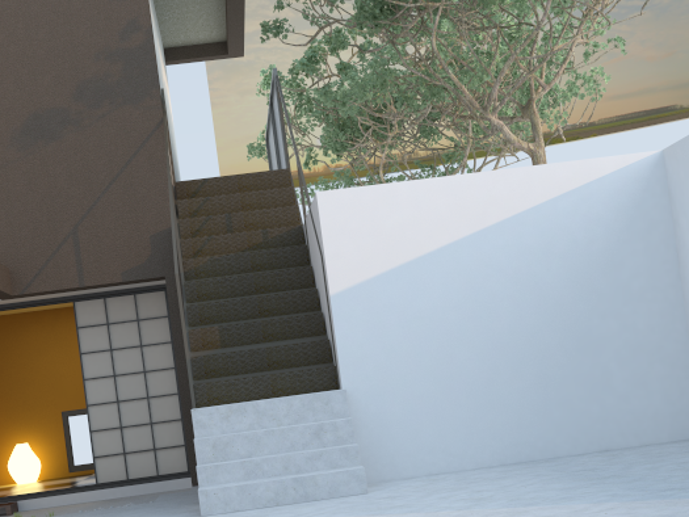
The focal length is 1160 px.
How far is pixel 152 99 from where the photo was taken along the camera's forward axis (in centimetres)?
1100

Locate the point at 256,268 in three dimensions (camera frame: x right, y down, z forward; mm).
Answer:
(-773, 90, 10189)

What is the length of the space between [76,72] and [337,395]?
4411 millimetres

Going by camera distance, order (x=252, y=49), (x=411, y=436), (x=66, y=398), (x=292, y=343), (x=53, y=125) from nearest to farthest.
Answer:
(x=411, y=436)
(x=292, y=343)
(x=53, y=125)
(x=66, y=398)
(x=252, y=49)

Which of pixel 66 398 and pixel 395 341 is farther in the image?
pixel 66 398

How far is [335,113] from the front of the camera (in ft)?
55.1

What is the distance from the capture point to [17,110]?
10873 millimetres

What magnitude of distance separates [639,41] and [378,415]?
50.4 ft

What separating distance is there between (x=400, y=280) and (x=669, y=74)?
14654 mm

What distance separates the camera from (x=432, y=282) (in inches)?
350

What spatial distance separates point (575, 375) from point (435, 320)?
1163 mm

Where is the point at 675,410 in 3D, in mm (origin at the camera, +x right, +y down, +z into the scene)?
(2548, 1171, 8938)

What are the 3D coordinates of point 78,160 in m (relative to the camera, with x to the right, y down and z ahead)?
(-2.49, -0.91, 10.88)

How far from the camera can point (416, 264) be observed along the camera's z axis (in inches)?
350

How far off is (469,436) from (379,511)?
213 cm

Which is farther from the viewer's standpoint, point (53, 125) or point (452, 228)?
point (53, 125)

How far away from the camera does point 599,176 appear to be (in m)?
9.10

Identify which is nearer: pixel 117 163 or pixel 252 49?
pixel 117 163

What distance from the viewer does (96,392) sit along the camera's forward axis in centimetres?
1140

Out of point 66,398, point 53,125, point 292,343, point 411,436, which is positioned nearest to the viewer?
point 411,436

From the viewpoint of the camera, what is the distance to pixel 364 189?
8914 millimetres

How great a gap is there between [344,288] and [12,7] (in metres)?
4.58

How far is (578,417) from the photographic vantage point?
8.86 metres
